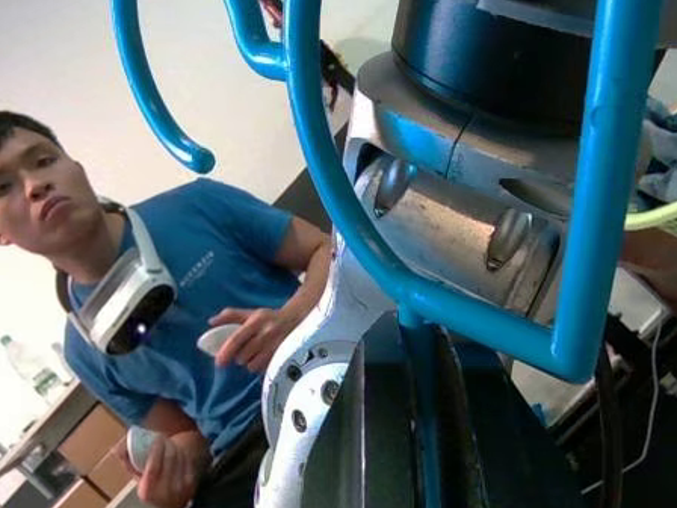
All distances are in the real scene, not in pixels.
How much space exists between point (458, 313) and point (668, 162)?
477 millimetres

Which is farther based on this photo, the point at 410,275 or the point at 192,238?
the point at 192,238

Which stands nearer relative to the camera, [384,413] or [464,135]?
[384,413]

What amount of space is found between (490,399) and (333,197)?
35 mm

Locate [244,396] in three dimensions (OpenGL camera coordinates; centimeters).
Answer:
(-15.5, -23.5, -102.0)

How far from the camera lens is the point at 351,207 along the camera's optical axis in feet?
0.29

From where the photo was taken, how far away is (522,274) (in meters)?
0.12

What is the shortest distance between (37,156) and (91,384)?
1.345 ft

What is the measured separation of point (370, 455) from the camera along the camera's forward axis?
2.69 inches

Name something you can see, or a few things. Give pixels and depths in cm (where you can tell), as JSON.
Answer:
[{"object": "person", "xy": [210, 280], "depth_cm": 101.5}, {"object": "hanger", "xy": [493, 324]}]

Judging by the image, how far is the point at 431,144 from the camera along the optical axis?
107mm

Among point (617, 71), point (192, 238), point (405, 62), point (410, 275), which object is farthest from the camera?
point (192, 238)

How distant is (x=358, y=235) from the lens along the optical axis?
0.296 feet

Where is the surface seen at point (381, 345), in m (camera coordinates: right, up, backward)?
(0.006, -0.012, -0.084)

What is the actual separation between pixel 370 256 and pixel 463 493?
0.121 feet

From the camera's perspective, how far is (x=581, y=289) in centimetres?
6.9

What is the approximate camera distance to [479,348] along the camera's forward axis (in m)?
0.08

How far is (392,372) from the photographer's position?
0.08 meters
